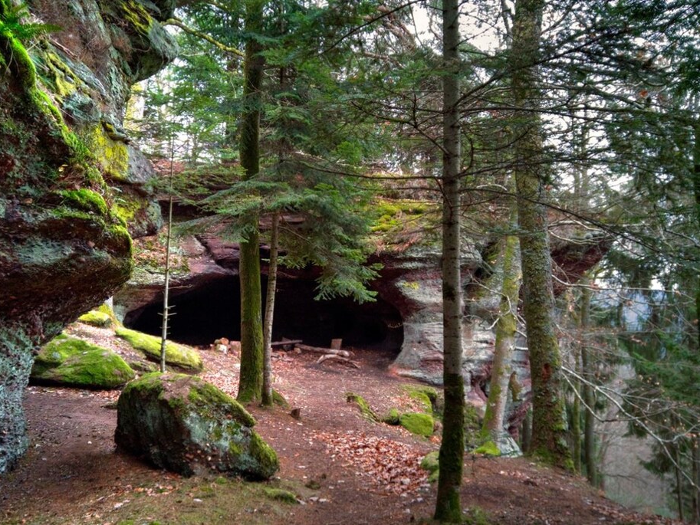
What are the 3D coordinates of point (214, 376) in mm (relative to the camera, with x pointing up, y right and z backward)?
(-2941, -3513, -11429)

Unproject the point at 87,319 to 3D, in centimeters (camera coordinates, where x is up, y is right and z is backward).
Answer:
(-143, -666, -1101)

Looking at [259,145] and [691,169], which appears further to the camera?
[259,145]

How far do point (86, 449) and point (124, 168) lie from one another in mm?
3893

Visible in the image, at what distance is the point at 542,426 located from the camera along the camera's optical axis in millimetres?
7239

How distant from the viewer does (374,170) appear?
11.6 meters

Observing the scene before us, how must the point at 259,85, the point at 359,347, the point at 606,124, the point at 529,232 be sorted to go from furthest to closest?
the point at 359,347, the point at 259,85, the point at 529,232, the point at 606,124

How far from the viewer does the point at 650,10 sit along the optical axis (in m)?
3.93

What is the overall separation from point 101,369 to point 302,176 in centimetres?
559

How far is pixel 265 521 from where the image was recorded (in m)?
4.52

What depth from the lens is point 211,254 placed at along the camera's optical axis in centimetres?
1589

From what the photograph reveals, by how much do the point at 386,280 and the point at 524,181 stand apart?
8.51 m

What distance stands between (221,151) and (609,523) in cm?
958

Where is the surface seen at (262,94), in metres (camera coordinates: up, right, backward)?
(3.21, -1.68, -8.53)

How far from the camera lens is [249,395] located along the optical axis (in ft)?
29.2

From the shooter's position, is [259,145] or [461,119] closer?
[461,119]

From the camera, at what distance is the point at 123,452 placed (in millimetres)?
5672

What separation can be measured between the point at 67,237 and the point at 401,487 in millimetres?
5207

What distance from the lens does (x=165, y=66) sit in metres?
9.40

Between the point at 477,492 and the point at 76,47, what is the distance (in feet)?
26.7

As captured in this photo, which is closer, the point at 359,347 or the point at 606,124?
the point at 606,124

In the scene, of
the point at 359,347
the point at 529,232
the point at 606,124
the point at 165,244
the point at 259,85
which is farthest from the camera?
the point at 359,347

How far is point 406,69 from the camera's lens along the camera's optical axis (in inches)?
171
